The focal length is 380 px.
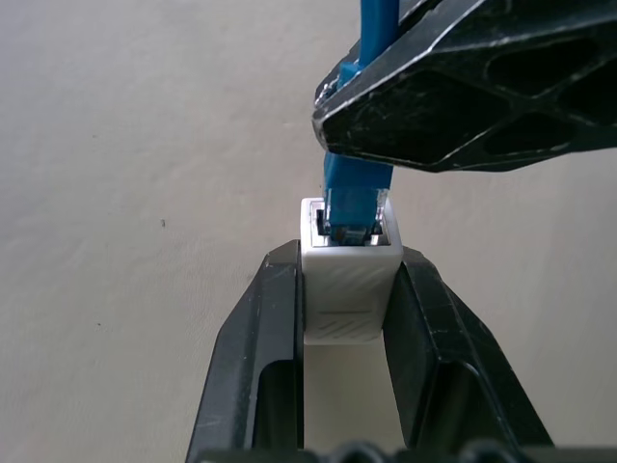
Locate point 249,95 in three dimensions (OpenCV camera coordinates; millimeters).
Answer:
(-18, -43, 119)

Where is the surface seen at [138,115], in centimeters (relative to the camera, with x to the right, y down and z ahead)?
(-5.0, -3.4, 11.0)

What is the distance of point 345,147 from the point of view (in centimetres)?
6.4

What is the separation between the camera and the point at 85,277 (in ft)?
0.32

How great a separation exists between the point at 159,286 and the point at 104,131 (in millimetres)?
47

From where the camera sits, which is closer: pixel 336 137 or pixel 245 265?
pixel 336 137

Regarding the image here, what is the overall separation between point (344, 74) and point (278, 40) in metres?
0.08

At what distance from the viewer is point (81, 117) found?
107 millimetres

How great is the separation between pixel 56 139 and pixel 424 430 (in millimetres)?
115

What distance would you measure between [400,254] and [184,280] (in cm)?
5.9

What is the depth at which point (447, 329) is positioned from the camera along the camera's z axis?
0.212 feet

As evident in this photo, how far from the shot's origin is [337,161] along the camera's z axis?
2.75 inches

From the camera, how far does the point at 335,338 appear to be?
0.09 metres

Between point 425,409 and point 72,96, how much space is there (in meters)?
0.12

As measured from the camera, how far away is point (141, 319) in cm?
9.9

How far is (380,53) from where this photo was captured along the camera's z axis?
0.06 metres

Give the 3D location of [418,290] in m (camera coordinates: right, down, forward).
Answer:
(0.021, 0.011, 0.072)

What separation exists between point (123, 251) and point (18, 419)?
0.05 meters

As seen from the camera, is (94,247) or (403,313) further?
(94,247)

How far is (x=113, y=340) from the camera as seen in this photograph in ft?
0.32

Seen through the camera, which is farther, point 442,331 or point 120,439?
point 120,439
